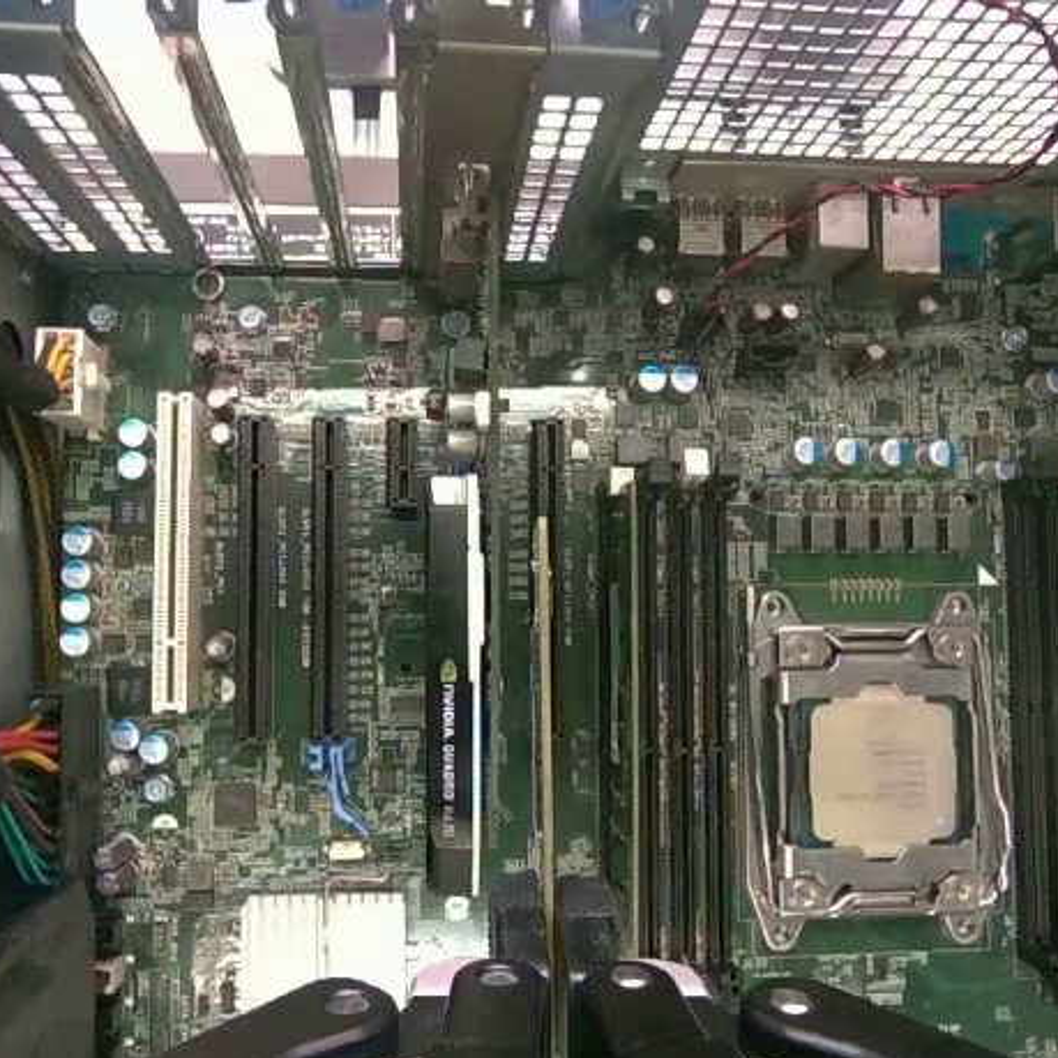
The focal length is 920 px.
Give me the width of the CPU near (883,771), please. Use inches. 1.7 in wide.
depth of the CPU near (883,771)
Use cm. Close to 25.9 cm.
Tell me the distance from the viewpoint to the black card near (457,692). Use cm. I'd estimate 19.0 cm.
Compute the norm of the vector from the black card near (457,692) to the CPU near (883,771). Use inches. It's about 5.6 in.
